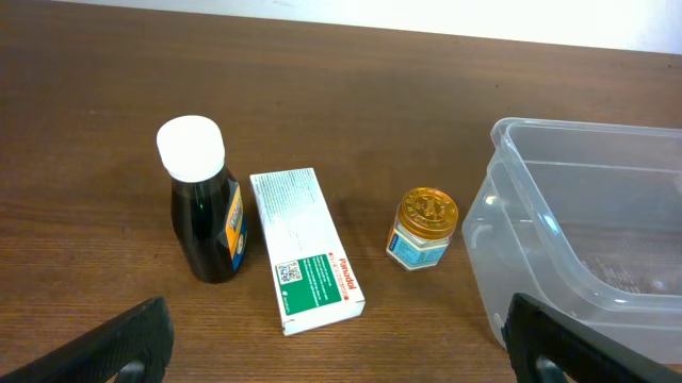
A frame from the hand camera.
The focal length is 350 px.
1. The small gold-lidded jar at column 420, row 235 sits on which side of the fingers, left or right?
Right.
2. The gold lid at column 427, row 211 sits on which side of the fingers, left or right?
Right.
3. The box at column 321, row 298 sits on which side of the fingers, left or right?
Left.
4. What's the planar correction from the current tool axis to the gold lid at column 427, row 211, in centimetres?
5.8 cm right, 4.1 cm down.
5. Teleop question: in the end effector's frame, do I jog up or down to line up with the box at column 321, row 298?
Down.
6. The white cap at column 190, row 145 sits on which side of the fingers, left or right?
Left.
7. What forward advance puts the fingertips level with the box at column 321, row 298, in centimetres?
8.7 cm.
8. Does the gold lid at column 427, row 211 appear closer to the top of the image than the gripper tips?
Yes.
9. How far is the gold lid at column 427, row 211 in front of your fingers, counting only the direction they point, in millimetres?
132 mm.
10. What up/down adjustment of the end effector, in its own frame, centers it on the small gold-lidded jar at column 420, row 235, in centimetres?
5.4 cm down.
